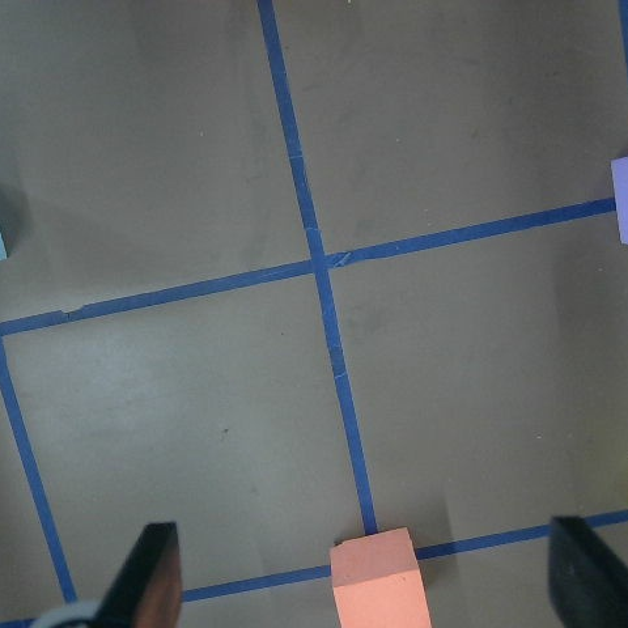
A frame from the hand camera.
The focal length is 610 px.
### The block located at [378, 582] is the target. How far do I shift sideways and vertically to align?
right 2.9 cm, down 14.6 cm

